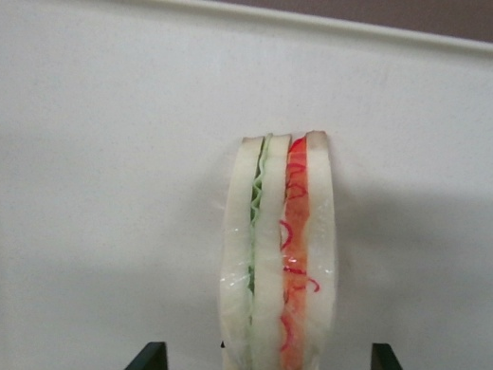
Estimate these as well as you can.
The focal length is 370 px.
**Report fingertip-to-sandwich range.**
Something like 3cm.

